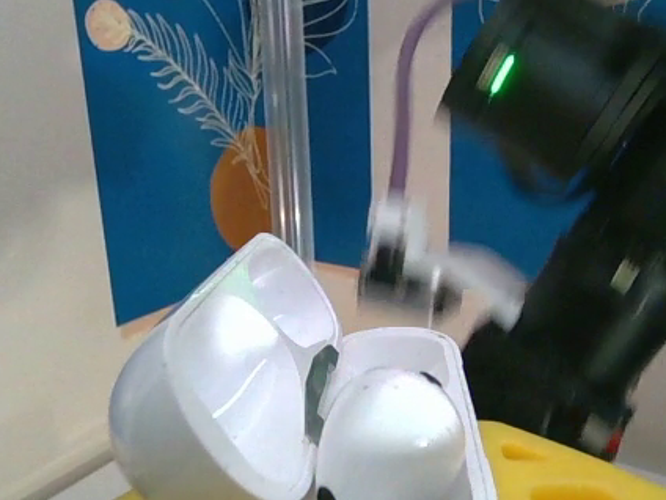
- Give me the depth of the spot at (132,220).
A. 972mm
B. 474mm
C. 679mm
- C.
- Q: distance between the spot at (362,49) and the spot at (101,420)?
A. 1089mm
B. 2298mm
C. 516mm
- C.
- Give an estimate of the distance between the spot at (161,313) and the spot at (132,220).
A. 39mm
B. 116mm
C. 68mm
D. 198mm
- B.
- So which is further, the spot at (362,49) or the spot at (495,71)?
A. the spot at (362,49)
B. the spot at (495,71)
- A.
- Find the depth of the spot at (101,420).
A. 1424mm
B. 332mm
C. 2950mm
D. 687mm
- D.
- For this image, determine the depth of the spot at (321,214).
A. 853mm
B. 1864mm
- A.
- Estimate how far from the lens the spot at (275,169) is.
A. 2915mm
B. 1564mm
C. 839mm
- C.
